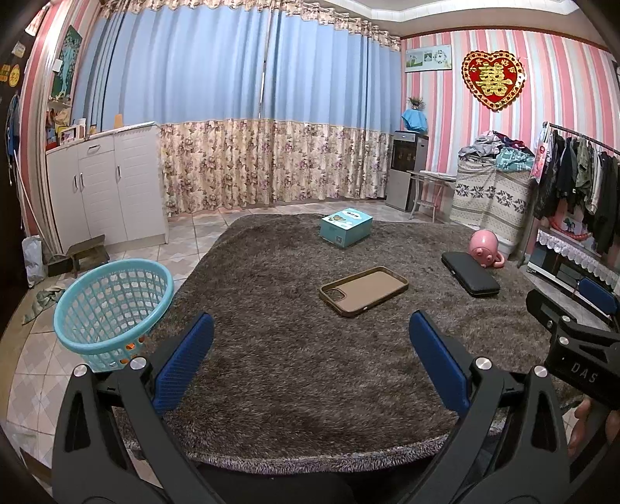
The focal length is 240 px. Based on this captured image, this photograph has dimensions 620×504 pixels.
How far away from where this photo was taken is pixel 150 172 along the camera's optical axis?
4.493 feet

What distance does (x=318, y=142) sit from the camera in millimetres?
2555

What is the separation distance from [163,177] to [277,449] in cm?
228.3

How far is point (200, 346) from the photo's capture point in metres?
0.091

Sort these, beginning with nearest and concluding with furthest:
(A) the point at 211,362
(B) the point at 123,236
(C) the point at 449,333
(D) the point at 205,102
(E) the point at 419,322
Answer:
1. (E) the point at 419,322
2. (A) the point at 211,362
3. (C) the point at 449,333
4. (B) the point at 123,236
5. (D) the point at 205,102

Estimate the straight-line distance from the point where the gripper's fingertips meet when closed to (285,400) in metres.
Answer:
0.130

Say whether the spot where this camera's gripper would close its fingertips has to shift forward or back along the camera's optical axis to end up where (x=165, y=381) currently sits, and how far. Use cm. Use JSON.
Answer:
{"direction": "back", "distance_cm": 7.1}

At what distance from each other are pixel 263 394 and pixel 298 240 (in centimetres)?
35.8

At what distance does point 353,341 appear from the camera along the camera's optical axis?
27.2cm

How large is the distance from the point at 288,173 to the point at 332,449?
2610mm

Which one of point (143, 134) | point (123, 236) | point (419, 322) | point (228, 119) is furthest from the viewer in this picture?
point (228, 119)

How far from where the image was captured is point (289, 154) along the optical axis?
8.065 feet

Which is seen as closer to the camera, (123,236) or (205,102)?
(123,236)

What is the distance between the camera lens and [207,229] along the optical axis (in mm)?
1910

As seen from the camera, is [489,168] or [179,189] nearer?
[489,168]

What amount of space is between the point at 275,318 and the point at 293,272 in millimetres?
117

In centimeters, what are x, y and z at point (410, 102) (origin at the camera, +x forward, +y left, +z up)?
(258.2, -134.5, 194.5)

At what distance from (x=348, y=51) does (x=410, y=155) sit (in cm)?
153.7

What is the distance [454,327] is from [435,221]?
2614 millimetres

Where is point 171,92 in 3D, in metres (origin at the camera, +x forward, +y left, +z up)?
(1.600, 1.273, 1.427)

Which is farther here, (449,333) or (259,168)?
(259,168)

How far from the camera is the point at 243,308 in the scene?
0.313 m

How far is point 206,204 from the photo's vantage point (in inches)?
88.79

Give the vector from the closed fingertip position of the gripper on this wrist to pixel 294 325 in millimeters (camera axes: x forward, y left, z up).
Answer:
(162, 19, -64)

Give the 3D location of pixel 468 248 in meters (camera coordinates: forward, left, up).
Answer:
(0.529, -0.416, -0.003)

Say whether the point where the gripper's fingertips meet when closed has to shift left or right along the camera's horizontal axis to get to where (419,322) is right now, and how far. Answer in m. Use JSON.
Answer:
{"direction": "right", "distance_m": 0.050}

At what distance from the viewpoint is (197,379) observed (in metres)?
0.201
